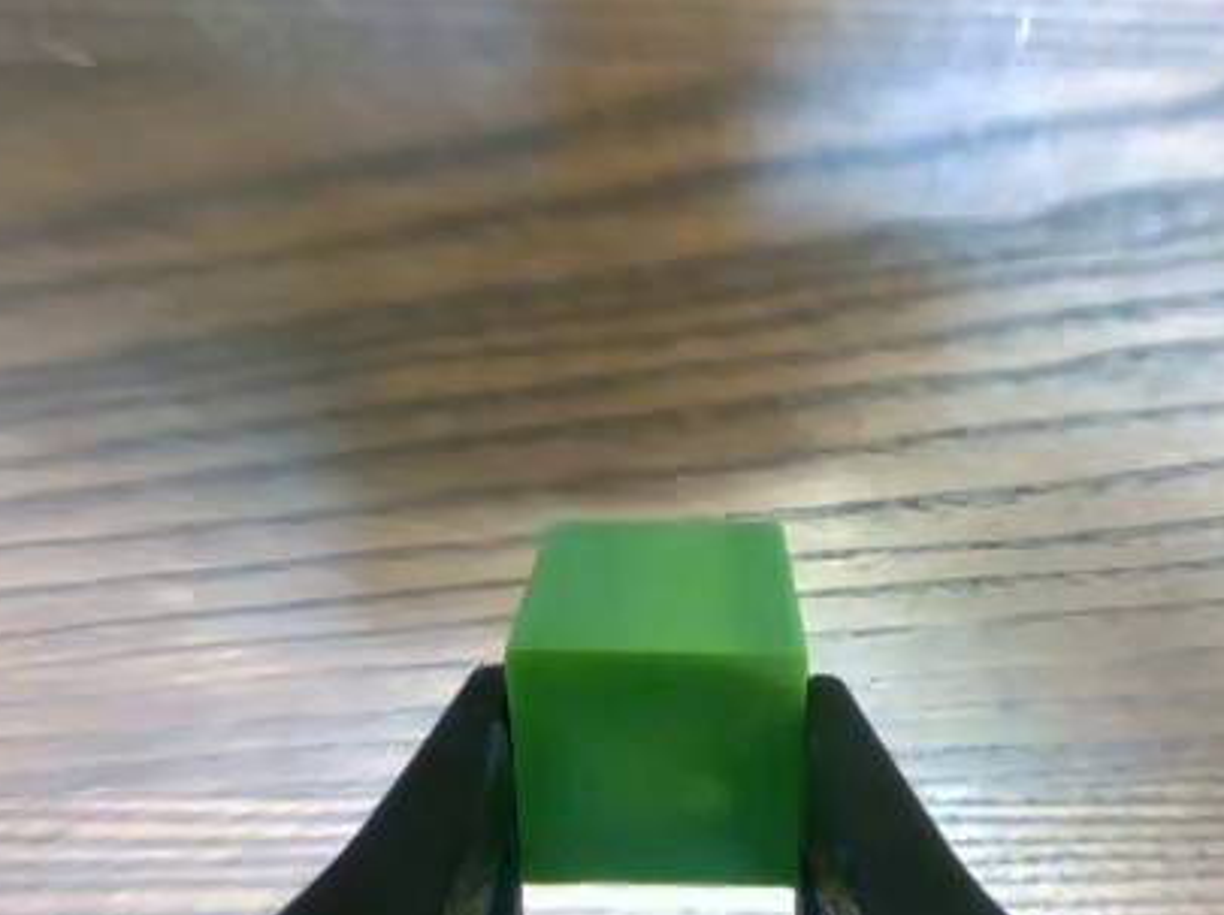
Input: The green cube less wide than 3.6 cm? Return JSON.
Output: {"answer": true}
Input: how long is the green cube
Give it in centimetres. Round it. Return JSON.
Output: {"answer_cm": 3}
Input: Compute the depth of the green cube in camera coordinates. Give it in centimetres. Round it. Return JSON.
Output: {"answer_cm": 9}
